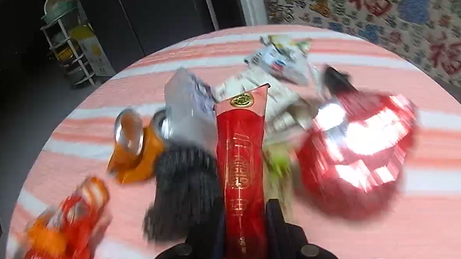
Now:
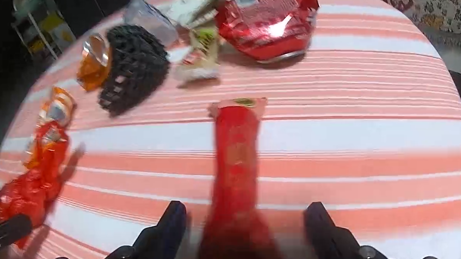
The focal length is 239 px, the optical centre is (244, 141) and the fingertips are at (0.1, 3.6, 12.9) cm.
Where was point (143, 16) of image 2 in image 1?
[196, 115]
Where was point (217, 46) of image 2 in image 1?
[291, 180]
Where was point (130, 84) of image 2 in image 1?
[178, 228]
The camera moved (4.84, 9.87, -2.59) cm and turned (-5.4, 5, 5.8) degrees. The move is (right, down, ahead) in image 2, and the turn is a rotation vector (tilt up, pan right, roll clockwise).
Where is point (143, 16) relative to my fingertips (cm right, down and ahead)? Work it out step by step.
Same point in image 1: (196, 115)
Lens distortion: too large to triangulate
Estimated depth ≈ 21.0 cm
Right of the camera ≈ -10.5 cm
Down from the camera ≈ -13.1 cm
Offset = (right, down, depth) - fingertips = (-10.5, -13.1, 21.0) - (0.1, 3.6, 12.9) = (-10.6, -16.7, 8.1) cm
Would closing now pinch that exact spot? no
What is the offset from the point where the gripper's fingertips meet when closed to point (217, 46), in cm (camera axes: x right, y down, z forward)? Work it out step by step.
Same point in image 1: (291, 180)
Lens distortion: small
Corrected for the turn = (291, 180) rotated by (5.4, -5, -5.8) degrees = (272, 153)
Shift in y = 153 - 46 = 107 px
Pixels from centre = 153 - 141 = 12 px
Depth = (focal length · move down - pixels from centre · move ahead) / shift = (239 · 9.87 - 12 · (-2.59)) / 107 = (2358.93 - (-31.08)) / 107 = 2390.01 / 107 = 22.3 cm
Right of the camera ≈ -2.7 cm
Down from the camera ≈ -9.4 cm
Offset = (right, down, depth) - fingertips = (-2.7, -9.4, 22.3) - (0.1, 3.6, 12.9) = (-2.8, -13.0, 9.4) cm
Would closing now pinch that exact spot? no
